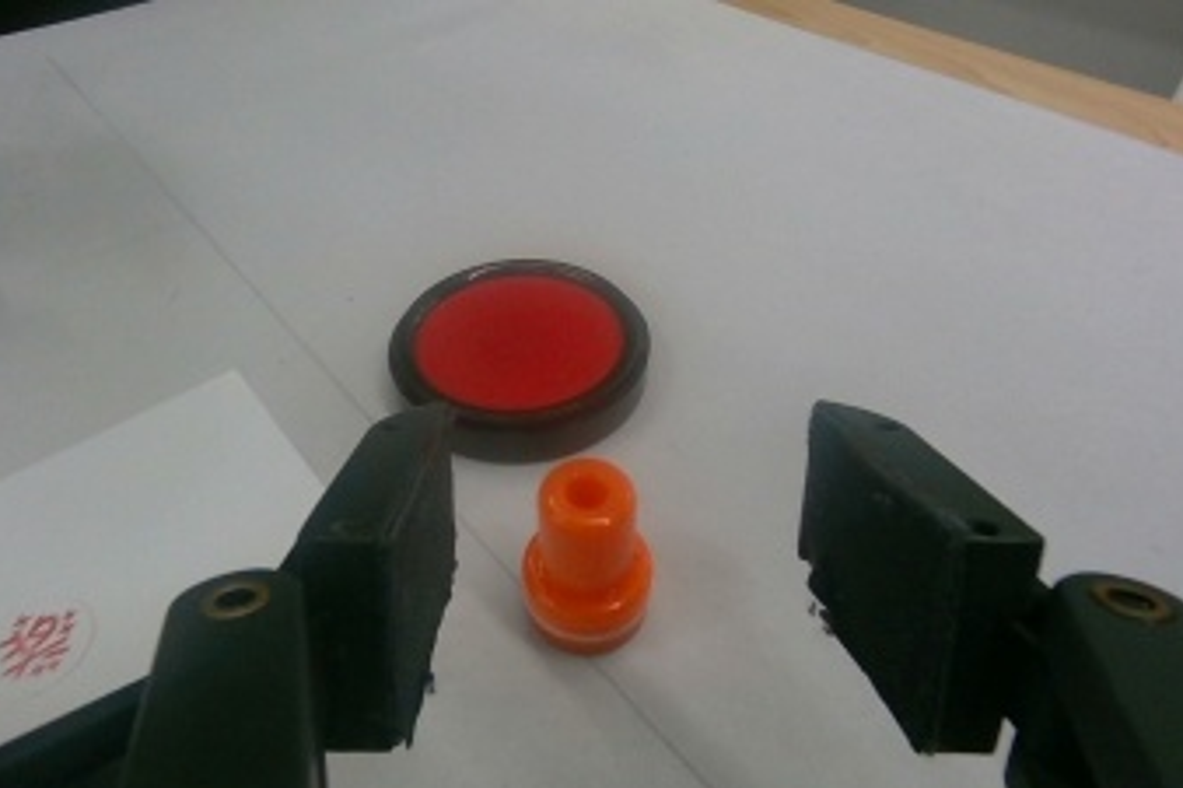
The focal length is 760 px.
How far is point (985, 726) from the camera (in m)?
0.074
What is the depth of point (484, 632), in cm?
15.9
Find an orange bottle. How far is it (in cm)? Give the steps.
Location: (586, 562)
Edges: (526, 556), (649, 556)
Size in the image = 649 - 526 = 123 px
True size: about 2.4 cm
Depth = focal length * true size / size in the image = 760 * 2.4 / 123 = 14.8 cm
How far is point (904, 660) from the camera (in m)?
0.079
